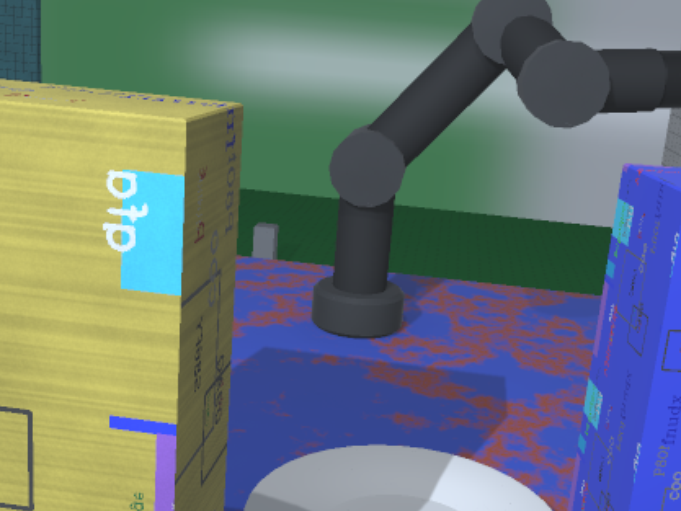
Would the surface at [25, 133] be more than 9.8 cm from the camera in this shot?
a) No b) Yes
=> b)
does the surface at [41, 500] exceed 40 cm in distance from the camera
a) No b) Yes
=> a)
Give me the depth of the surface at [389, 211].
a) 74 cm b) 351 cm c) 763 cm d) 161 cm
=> a)
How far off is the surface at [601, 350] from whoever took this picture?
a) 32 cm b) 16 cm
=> a)
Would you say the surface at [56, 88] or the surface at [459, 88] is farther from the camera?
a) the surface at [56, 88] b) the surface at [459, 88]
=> b)
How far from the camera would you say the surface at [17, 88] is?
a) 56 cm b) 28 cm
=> b)
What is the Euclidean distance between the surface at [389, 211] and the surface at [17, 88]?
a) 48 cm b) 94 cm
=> a)
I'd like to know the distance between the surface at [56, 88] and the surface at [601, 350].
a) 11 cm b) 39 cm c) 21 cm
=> c)
